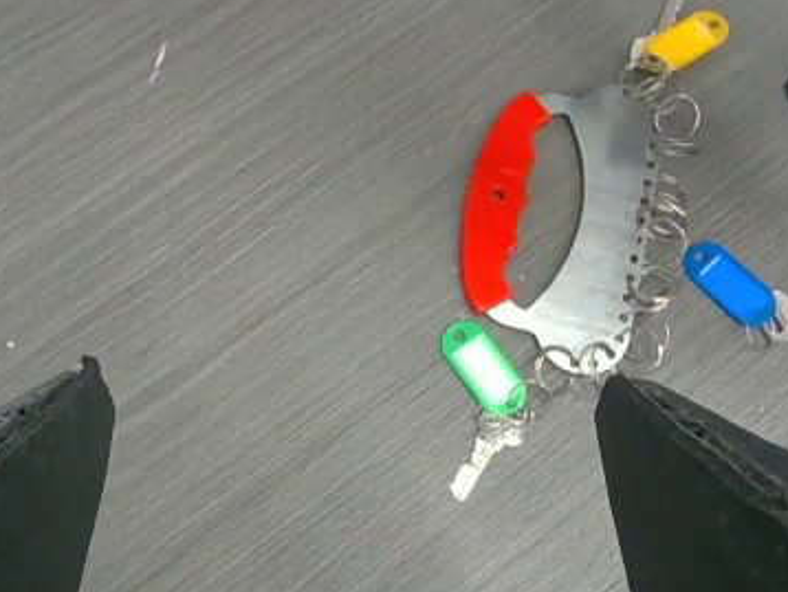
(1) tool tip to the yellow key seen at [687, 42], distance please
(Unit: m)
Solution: 0.364 m
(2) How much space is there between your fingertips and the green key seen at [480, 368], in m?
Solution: 0.249 m
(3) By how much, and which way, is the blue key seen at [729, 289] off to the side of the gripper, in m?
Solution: right: 0.171 m
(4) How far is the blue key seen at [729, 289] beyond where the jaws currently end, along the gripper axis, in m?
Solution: 0.176 m
